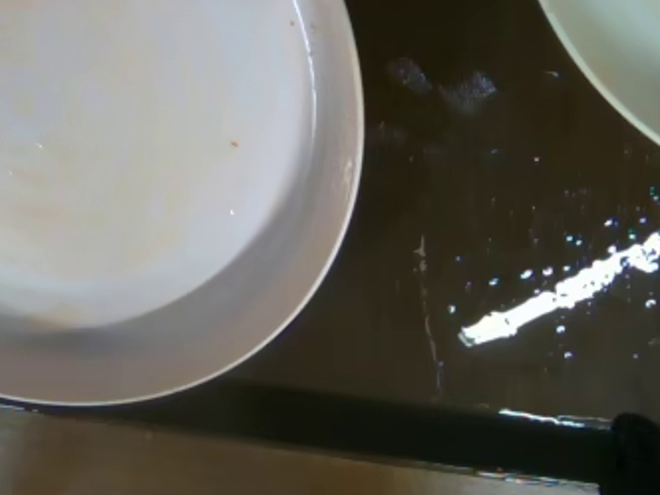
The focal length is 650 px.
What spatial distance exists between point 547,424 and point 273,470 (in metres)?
0.10

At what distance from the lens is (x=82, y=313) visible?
0.693 ft

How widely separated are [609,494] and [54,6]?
16.1cm

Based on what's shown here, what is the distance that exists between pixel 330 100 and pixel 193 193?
0.05 metres

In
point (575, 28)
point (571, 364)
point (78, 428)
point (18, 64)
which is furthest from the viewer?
point (78, 428)

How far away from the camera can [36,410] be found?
0.763 feet

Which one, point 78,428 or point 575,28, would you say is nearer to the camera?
point 575,28

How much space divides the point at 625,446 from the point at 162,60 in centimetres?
13.5

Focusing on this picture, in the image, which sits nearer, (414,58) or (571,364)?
(414,58)

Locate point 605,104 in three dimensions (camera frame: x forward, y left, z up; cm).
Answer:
(16.8, -7.1, 3.7)

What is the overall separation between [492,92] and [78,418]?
185 millimetres

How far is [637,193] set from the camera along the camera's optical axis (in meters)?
0.18

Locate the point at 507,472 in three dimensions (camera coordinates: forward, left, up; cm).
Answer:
(23.3, -6.1, -7.8)

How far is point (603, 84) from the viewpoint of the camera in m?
0.14

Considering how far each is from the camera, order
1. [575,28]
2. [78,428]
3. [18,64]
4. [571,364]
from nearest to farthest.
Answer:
[575,28] < [18,64] < [571,364] < [78,428]

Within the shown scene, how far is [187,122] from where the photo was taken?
174 mm

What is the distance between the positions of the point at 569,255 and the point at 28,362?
17.8 cm

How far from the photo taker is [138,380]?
0.21m

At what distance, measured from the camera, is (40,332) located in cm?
21.7

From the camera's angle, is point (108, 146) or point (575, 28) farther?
point (108, 146)

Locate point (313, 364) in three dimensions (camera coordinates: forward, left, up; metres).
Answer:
(0.219, 0.006, -0.039)

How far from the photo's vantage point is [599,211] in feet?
0.61

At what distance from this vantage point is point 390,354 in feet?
0.71
